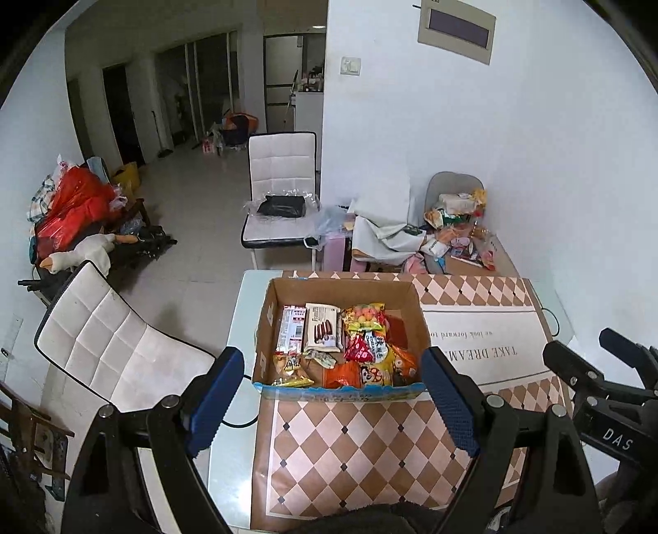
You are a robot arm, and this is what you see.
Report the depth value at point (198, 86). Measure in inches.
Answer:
Depth: 104.8 in.
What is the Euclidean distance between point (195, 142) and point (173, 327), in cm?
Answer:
roughly 368.6 cm
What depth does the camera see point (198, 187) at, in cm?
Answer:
Roughly 239.0 cm from the viewpoint.
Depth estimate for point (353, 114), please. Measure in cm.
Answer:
98.1 cm.
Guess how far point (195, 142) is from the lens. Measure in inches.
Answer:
It's 135.9 in away.
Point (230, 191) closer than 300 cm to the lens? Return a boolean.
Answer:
True
